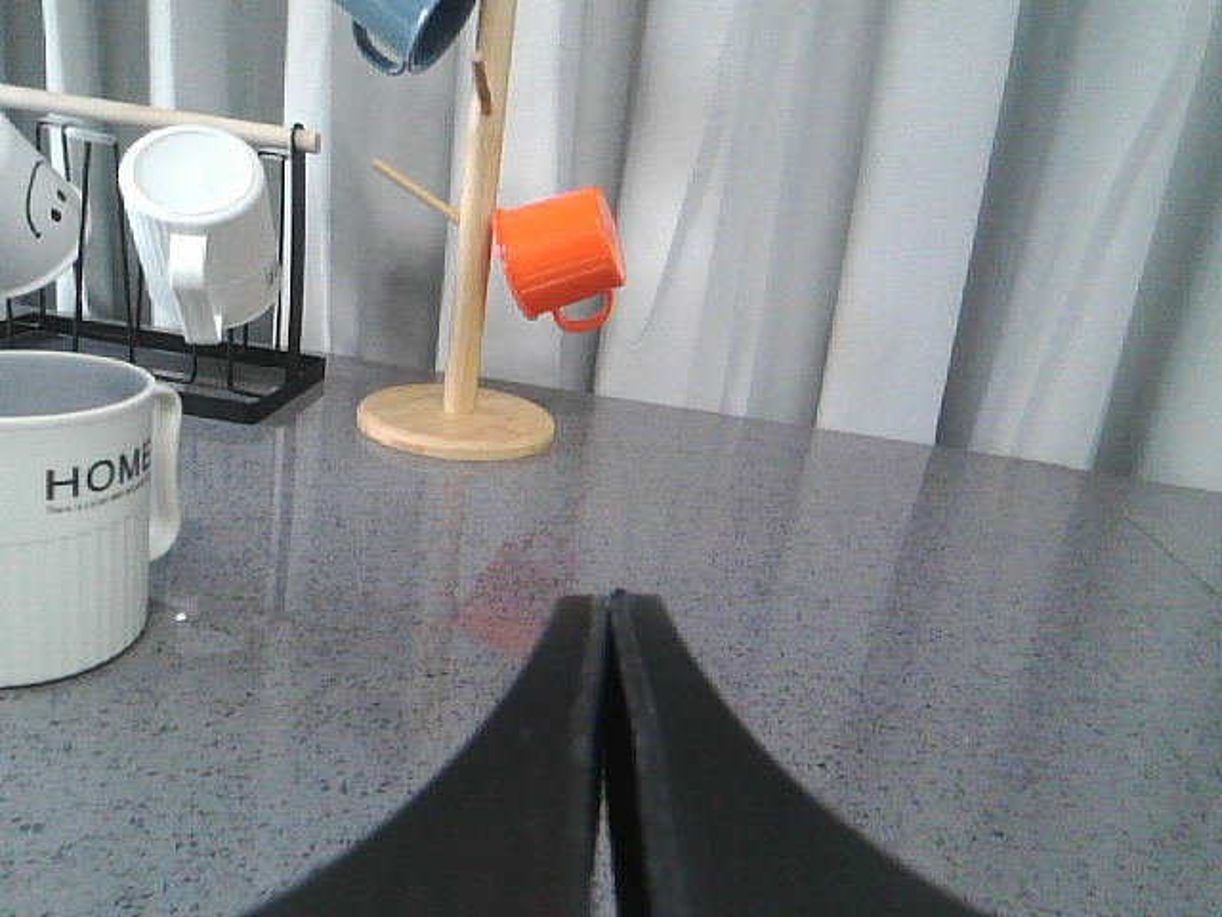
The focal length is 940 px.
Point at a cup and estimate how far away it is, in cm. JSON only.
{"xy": [86, 421], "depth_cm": 30.3}
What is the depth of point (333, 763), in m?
0.306
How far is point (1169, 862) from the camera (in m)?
0.317
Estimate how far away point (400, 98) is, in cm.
73.9
